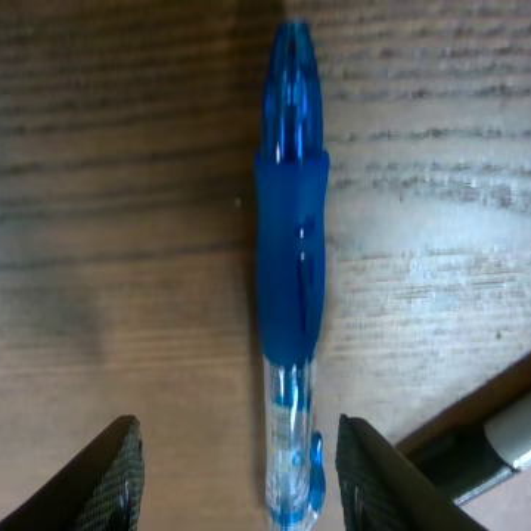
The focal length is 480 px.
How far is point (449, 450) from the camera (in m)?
0.116
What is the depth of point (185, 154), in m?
0.077
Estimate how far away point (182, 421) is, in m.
0.118
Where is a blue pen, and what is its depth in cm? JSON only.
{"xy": [294, 157], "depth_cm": 7.0}
